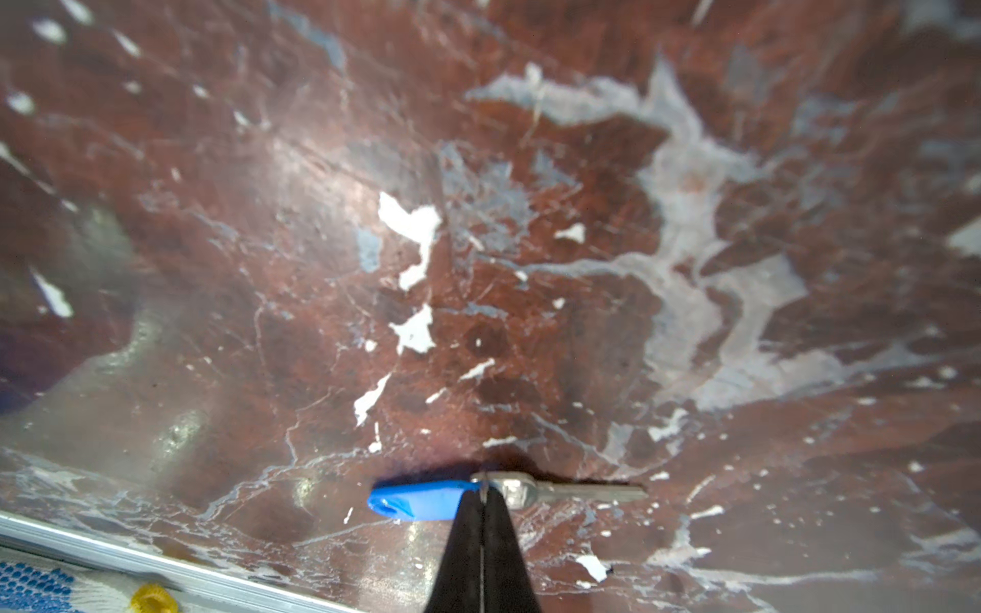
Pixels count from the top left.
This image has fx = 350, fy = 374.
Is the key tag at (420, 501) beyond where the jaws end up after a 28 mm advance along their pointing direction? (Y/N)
N
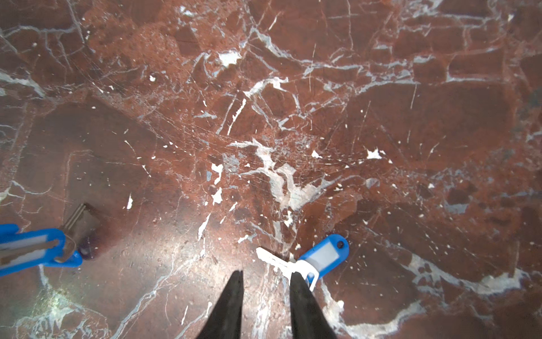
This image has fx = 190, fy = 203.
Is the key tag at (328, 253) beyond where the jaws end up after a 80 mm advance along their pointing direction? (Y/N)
N
